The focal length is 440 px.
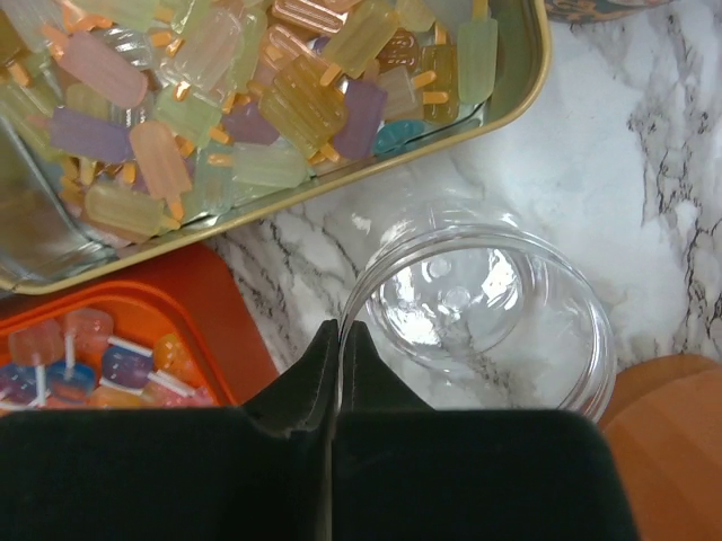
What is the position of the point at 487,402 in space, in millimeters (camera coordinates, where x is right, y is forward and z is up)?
(63, 224, -66)

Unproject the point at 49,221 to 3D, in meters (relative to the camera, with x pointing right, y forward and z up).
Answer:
(-0.121, 0.168, 0.020)

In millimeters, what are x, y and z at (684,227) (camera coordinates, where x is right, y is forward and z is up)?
(143, 195, 20)

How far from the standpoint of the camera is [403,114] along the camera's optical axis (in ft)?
0.514

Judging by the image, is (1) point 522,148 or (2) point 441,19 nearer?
(2) point 441,19

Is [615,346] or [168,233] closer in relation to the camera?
[168,233]

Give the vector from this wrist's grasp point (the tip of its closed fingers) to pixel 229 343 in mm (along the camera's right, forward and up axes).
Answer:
(-46, 22, -7)

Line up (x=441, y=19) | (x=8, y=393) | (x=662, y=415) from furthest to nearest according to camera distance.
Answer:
(x=8, y=393), (x=662, y=415), (x=441, y=19)

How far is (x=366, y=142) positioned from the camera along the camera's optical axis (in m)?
0.159

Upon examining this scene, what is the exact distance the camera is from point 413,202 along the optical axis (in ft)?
0.617

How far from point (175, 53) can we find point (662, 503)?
0.236 metres

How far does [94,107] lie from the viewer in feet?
0.515

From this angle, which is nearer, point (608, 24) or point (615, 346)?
point (608, 24)

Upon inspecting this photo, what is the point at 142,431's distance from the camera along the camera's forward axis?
0.109 feet

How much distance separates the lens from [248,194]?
0.166 metres

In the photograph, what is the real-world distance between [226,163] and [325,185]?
53mm

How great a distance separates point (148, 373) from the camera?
204mm

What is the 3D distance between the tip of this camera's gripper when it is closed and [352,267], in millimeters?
53

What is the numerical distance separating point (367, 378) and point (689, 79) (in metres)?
0.182

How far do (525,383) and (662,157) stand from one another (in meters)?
0.119

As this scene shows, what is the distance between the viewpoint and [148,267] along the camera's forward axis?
15.3 cm

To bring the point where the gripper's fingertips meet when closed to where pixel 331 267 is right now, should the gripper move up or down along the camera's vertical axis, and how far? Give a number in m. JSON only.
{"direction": "up", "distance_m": 0.022}

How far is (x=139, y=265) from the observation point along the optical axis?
0.152 metres

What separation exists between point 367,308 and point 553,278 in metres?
0.085

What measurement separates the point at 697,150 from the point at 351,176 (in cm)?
15.6

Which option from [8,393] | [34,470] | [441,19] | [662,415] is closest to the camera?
[34,470]

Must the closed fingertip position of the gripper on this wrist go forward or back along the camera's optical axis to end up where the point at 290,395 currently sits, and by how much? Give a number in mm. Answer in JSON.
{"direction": "back", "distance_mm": 64}
